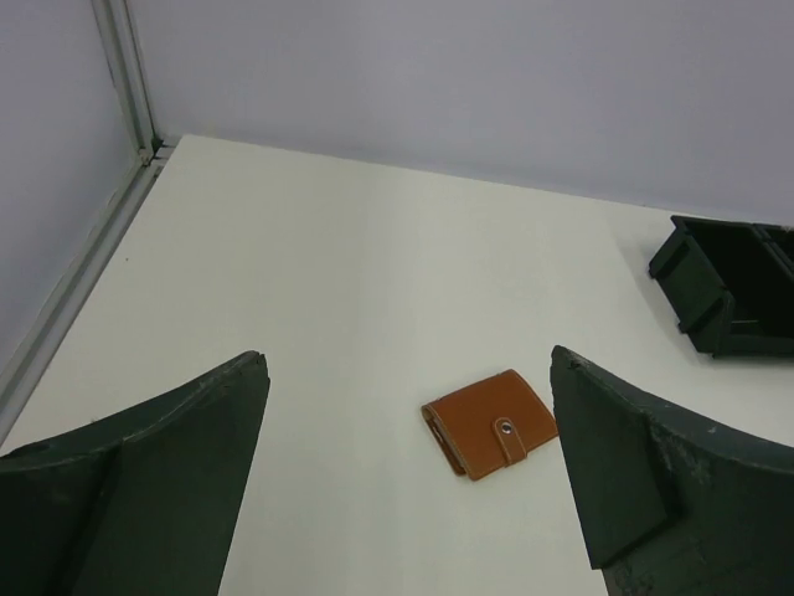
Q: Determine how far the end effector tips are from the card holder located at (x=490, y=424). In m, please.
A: 0.307 metres
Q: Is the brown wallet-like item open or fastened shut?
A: Fastened shut
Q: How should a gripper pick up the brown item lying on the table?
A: Grip it gently by opposite edges
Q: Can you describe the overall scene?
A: A white tabletop stands against pale walls, with a metal frame post in the corner at the left. A small brown item lies on the table, and a dark container with compartments is at the right edge. Two dark gripper fingers reach in from the bottom of the view.
